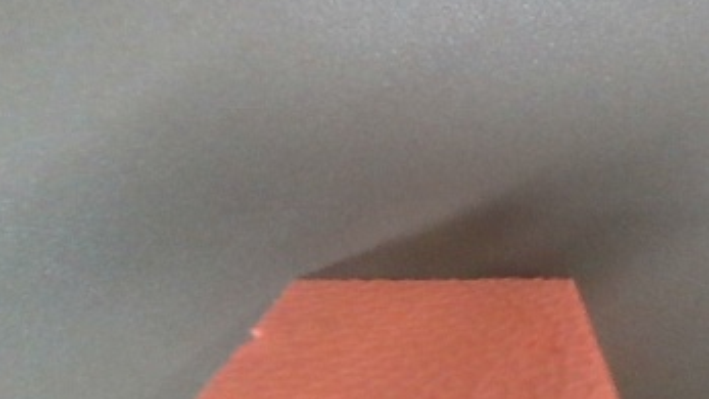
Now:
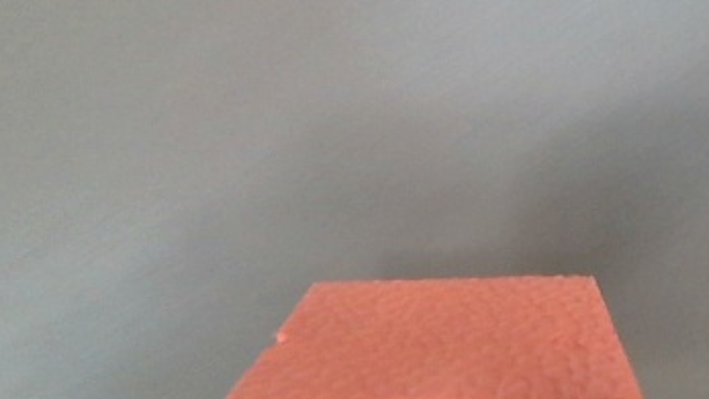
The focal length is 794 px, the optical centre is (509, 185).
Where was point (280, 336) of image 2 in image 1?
moved
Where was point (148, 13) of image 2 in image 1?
out of view
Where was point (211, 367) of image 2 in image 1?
out of view
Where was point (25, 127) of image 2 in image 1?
out of view
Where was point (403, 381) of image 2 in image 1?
moved
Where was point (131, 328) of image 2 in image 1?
out of view
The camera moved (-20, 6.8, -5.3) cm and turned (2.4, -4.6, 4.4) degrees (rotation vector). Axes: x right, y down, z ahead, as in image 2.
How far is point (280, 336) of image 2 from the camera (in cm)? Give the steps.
In image 1: it moved, so can't triangulate
Depth ~ 13.5 cm
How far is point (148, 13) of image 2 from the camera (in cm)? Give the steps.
In image 1: out of view, so can't triangulate
Depth ~ 22.4 cm
